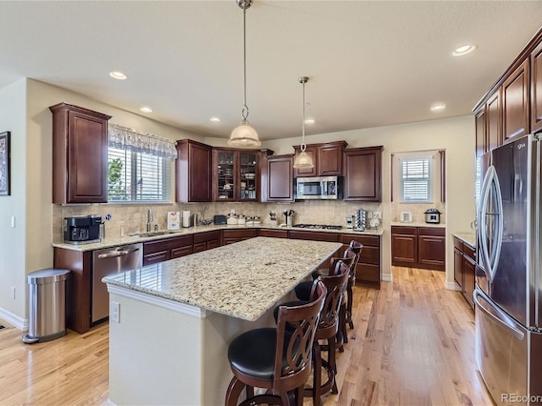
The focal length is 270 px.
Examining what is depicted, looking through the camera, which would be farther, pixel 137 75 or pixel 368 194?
pixel 368 194

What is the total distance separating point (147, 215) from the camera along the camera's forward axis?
4183 mm

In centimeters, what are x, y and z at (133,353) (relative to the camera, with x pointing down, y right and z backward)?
(92, -85, -159)

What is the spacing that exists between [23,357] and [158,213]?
2.51m

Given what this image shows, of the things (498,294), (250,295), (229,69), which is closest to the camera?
(250,295)

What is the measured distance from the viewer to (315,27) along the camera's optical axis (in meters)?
2.04

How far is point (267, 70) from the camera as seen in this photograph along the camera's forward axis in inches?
106

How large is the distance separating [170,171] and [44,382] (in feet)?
11.1

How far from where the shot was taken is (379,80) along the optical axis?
296 centimetres

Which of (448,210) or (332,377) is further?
(448,210)

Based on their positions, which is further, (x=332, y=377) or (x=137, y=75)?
(x=137, y=75)

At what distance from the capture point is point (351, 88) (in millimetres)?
3152

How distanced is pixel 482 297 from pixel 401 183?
4.70 m

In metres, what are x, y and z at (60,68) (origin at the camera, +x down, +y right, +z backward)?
(-1.34, -2.09, -2.54)

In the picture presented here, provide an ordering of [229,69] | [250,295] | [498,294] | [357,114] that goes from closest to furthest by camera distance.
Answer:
[250,295] < [498,294] < [229,69] < [357,114]

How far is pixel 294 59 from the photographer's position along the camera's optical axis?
2.49 meters

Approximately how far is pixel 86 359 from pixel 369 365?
8.12 feet

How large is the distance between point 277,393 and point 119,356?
107cm

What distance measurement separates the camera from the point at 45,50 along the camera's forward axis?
7.32ft

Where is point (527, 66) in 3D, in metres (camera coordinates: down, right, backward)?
(-0.95, 1.77, -1.94)

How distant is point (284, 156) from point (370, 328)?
3.34 metres

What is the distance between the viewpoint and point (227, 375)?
1.56 meters

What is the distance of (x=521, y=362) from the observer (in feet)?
5.39
